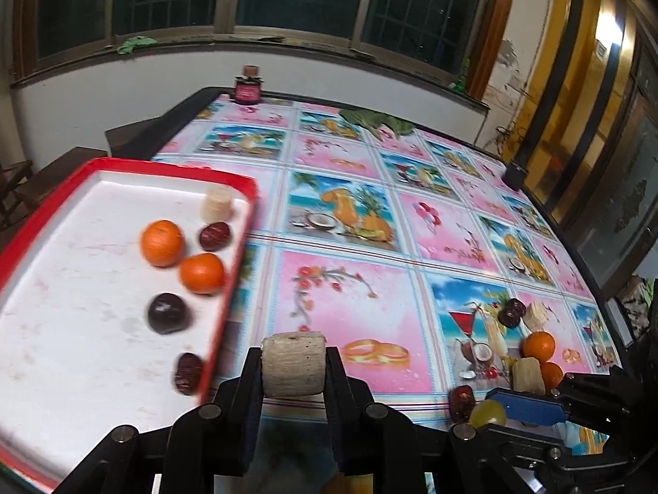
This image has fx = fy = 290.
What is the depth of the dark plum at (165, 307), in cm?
18.6
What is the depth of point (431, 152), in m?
0.54
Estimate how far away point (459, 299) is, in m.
0.26
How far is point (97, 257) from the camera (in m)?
0.21
